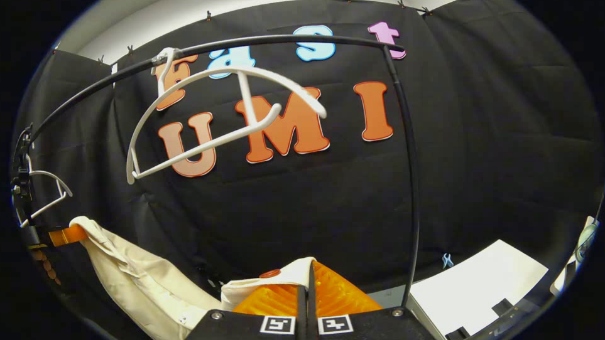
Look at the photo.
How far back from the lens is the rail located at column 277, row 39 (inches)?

10.3 inches

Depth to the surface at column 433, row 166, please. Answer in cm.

94.6 centimeters

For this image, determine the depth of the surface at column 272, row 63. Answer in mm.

820 millimeters

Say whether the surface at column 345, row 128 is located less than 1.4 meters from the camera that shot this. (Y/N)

Y

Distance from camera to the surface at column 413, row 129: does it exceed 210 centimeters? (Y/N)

N

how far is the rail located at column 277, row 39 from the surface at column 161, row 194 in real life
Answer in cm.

112.5 centimeters

